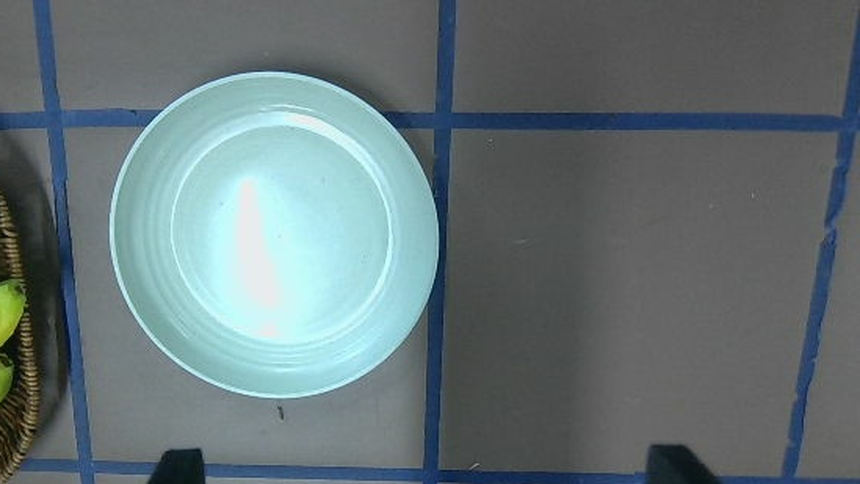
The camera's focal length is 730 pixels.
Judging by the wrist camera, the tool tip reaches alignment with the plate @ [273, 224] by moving up.
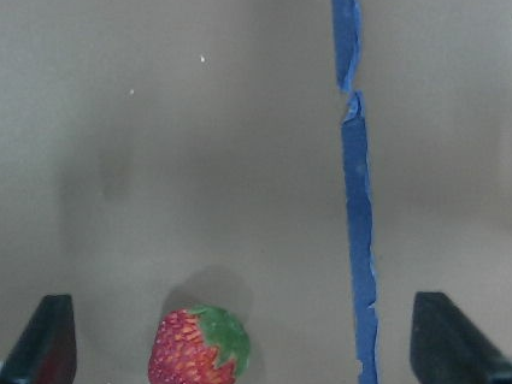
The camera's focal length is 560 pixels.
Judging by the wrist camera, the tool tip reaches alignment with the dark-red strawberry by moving down.
